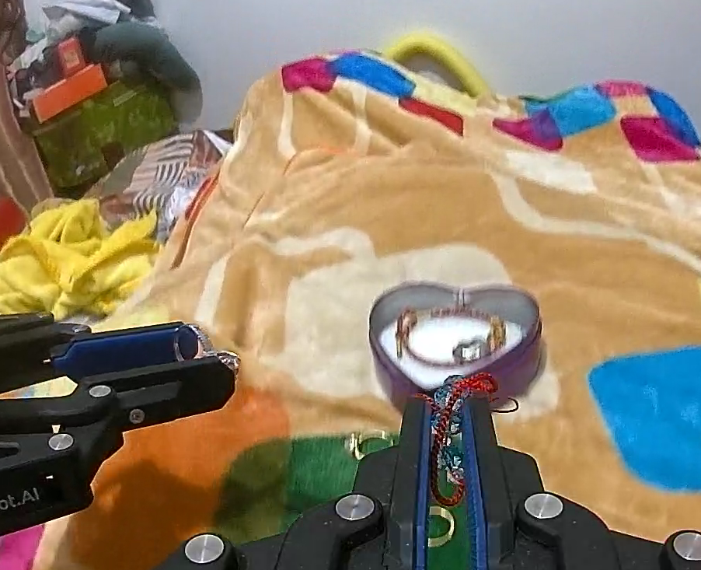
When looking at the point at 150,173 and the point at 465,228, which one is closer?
the point at 465,228

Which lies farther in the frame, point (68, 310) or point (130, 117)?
point (130, 117)

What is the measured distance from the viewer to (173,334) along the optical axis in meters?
0.175

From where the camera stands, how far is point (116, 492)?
0.209m

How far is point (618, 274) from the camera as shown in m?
0.303

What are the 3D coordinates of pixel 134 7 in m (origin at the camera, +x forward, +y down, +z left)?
(1.493, -1.046, 0.878)

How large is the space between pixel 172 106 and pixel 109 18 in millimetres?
501

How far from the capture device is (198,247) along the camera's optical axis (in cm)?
62.2

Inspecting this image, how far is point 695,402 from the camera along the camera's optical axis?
8.09 inches

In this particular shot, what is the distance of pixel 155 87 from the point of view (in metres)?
1.677

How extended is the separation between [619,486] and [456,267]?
202mm

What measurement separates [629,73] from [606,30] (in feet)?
0.509

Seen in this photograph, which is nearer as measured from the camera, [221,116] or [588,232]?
[588,232]

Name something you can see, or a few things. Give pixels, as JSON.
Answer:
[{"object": "bracelet", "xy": [453, 403]}]

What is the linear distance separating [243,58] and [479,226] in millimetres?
1565

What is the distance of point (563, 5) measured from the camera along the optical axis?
3.728 feet

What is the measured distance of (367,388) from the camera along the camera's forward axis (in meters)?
0.277

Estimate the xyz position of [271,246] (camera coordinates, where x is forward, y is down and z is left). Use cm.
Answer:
(41.6, -3.3, 6.9)
